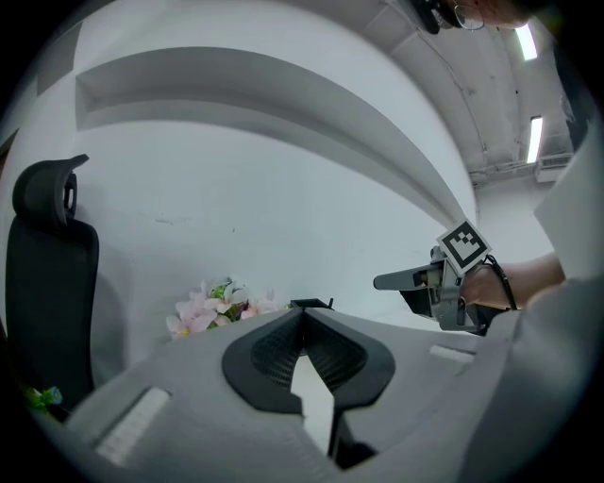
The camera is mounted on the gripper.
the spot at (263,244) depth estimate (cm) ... 35.5
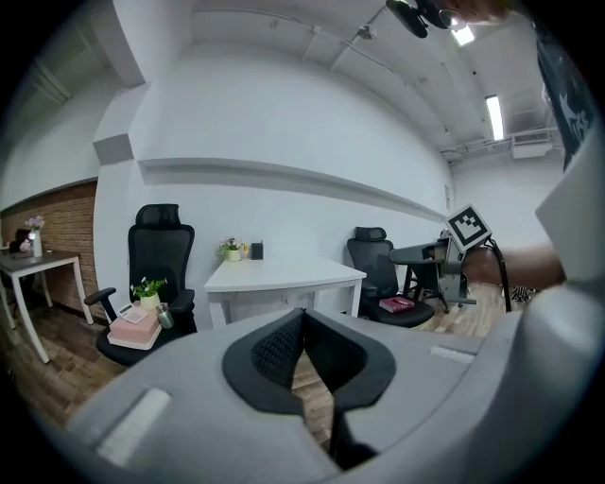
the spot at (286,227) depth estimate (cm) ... 120.4
